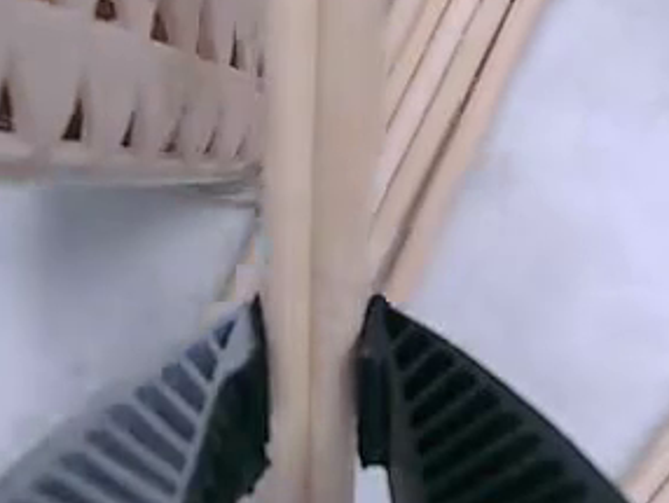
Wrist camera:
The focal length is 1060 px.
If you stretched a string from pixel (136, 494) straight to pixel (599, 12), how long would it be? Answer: 14.5 cm
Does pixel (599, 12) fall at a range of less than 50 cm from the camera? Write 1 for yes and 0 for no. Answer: 1
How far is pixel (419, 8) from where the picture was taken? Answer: 21.4 cm
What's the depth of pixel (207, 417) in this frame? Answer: 11.2 cm
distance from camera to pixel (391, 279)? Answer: 21.8 cm
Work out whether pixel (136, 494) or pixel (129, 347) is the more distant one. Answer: pixel (129, 347)
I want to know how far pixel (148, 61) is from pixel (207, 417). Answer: 5.6 cm
